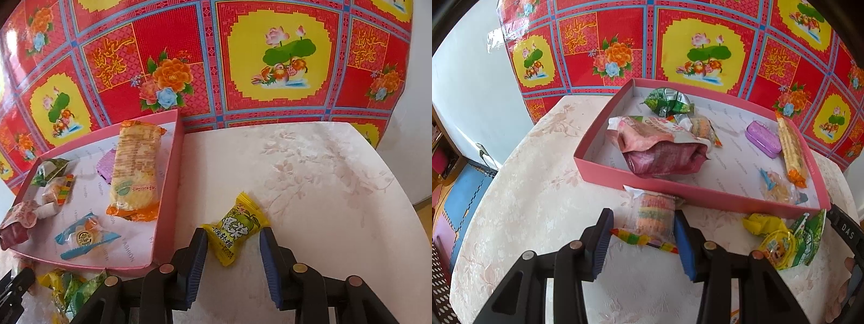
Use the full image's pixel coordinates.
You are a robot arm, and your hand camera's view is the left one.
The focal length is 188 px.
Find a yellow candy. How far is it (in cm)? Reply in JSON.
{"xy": [236, 230], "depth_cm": 12.1}
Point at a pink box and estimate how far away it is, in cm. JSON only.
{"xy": [169, 194], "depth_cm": 13.2}
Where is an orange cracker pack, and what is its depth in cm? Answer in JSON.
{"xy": [136, 175], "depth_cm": 13.5}
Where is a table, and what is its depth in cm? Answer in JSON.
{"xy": [326, 194], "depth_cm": 14.2}
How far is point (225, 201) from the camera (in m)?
0.150
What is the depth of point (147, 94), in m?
0.177
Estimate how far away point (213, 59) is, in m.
0.159
